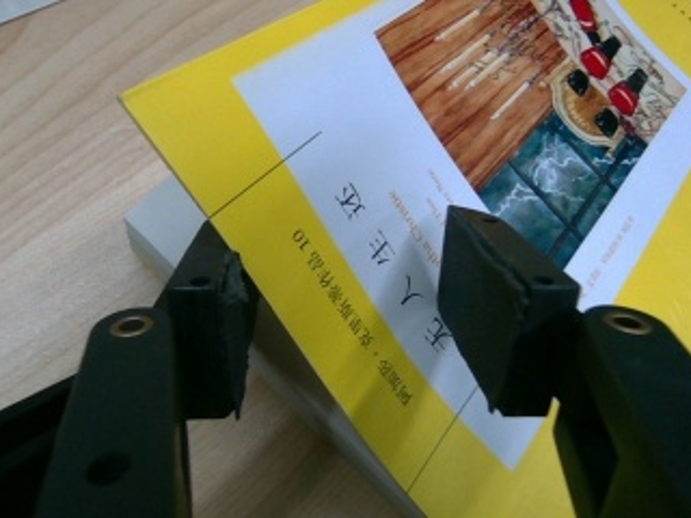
grey page block in frame = yep
sensor-to-yellow cover near <508, 139> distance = 14 cm
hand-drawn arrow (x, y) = not found
